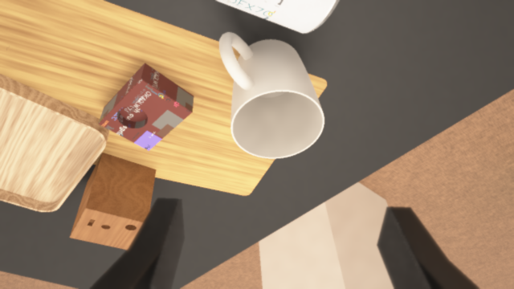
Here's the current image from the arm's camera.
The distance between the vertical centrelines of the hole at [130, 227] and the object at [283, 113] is 22cm.
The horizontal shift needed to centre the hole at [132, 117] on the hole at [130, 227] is 12cm.
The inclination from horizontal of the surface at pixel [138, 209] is 90°.
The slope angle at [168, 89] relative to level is 90°.
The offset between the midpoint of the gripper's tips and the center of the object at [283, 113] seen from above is 11cm.
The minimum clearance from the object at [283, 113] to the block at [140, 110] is 5cm.
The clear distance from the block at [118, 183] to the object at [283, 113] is 16cm.
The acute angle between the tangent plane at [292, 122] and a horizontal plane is 86°.
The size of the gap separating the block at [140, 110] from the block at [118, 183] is 6cm.
